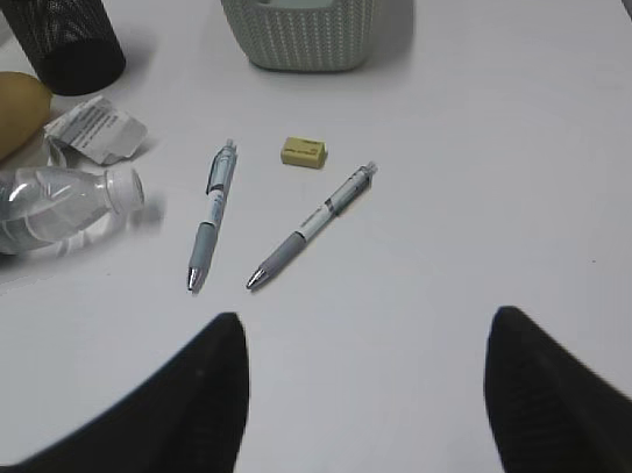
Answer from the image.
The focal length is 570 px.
Q1. If the bottle at [50, 203] and the eraser at [306, 152] traded places, would the eraser at [306, 152] then be on the right or left of the bottle at [50, 203] in the photo?
A1. left

Q2. In standard image pixel coordinates, would the check x(the eraser at [306, 152]) < x(the bottle at [50, 203]) pass?
A2. no

